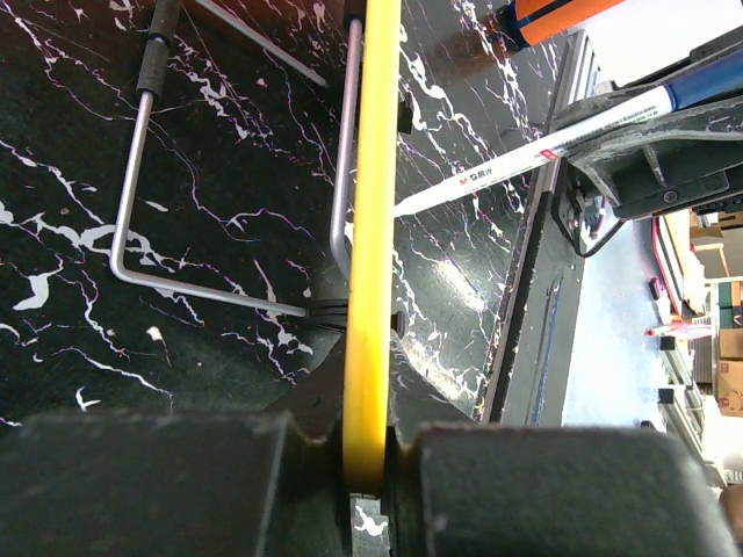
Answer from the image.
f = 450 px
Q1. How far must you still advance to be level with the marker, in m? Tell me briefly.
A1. Approx. 0.10 m.

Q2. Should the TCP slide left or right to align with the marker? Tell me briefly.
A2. Right, as far as I can tell.

